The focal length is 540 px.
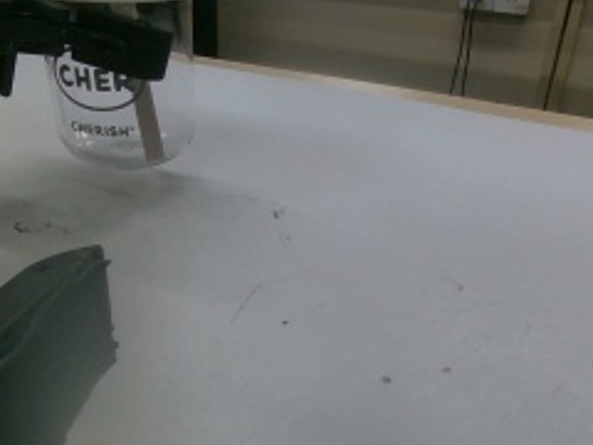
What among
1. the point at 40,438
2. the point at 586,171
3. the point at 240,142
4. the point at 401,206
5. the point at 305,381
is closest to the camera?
the point at 40,438

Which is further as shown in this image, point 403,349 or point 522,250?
point 522,250

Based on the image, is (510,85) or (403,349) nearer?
(403,349)

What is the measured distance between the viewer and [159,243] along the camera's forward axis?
0.263m

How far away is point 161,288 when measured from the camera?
0.763ft

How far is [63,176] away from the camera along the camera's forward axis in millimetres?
330

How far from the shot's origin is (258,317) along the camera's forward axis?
21.5 cm

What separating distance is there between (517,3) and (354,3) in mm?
442

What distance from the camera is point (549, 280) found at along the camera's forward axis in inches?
9.32

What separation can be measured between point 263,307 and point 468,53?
4.676ft

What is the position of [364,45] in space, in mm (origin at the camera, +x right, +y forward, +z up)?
(201, 1590, 521)

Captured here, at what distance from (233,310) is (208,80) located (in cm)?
34.6

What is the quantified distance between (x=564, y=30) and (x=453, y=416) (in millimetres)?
1434

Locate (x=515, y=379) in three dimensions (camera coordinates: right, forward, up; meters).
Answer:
(0.077, 0.186, -0.055)

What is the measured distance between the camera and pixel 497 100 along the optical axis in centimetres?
149.8

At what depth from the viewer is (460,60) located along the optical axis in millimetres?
1480

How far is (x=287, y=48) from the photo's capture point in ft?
5.590

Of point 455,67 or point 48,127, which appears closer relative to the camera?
point 48,127

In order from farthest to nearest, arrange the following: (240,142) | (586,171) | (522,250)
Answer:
(240,142)
(586,171)
(522,250)

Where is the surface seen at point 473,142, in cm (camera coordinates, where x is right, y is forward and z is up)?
(12.5, 37.8, 5.7)

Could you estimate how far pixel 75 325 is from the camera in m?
0.079

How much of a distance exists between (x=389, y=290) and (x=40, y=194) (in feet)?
0.683

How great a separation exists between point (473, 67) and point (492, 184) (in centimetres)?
128.9
